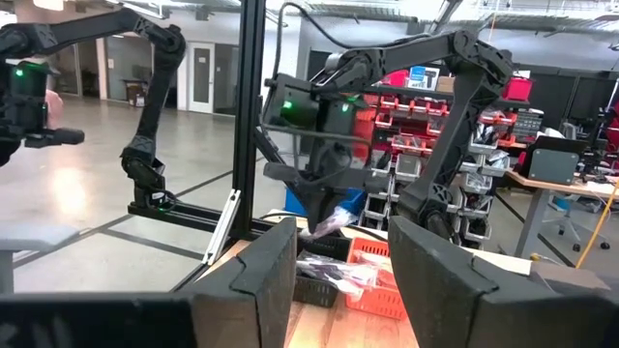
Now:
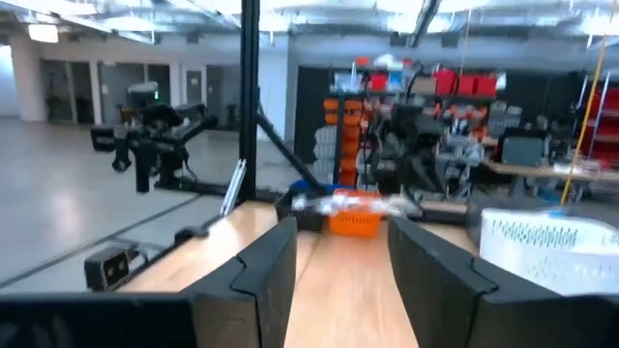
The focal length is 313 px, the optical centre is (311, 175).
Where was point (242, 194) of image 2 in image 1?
[233, 232]
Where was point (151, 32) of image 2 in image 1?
[159, 5]
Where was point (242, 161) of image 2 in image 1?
[235, 192]
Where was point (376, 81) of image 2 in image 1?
[396, 77]
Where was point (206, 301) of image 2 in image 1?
on the gripper
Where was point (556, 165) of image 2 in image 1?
[591, 183]
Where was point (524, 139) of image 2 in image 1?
[557, 152]
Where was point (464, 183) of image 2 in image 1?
[485, 195]
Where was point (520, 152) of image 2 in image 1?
[551, 166]
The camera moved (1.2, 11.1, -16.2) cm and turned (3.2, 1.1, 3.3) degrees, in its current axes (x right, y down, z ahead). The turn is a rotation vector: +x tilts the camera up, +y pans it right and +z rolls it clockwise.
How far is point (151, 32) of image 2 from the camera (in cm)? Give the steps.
In image 1: (159, 5)
Lens distortion: small
Without the rotation = (159, 5) rotated by (-3.2, -1.1, -3.3) degrees = (147, 34)
Disparity in x = 147 − 151 = -4 px, too small to triangulate
Depth by eye ≈ 451.0 cm
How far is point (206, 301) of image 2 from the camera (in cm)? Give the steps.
In image 1: it moves with the camera, so can't triangulate
Depth by eye ≈ 3.7 cm
